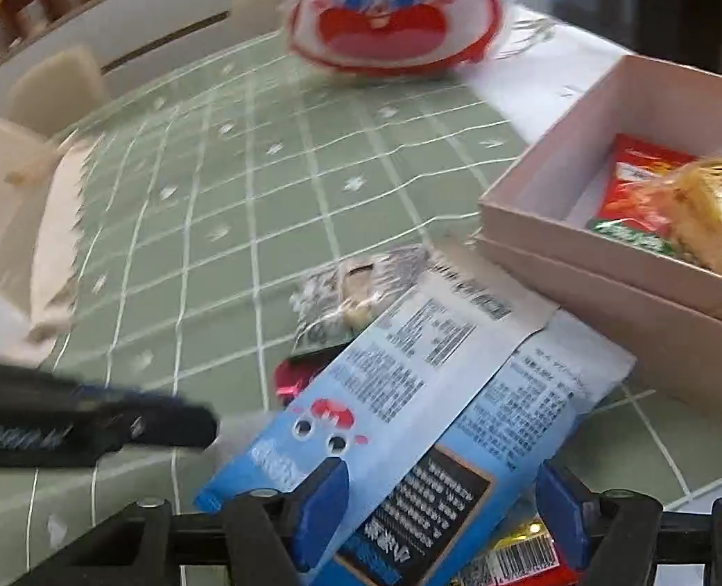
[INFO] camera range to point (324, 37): 457 mm
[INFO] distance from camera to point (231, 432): 231 mm
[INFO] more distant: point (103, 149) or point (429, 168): point (103, 149)
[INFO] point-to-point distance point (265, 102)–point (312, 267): 302 mm
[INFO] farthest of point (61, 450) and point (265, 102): point (265, 102)
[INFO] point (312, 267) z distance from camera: 299 mm
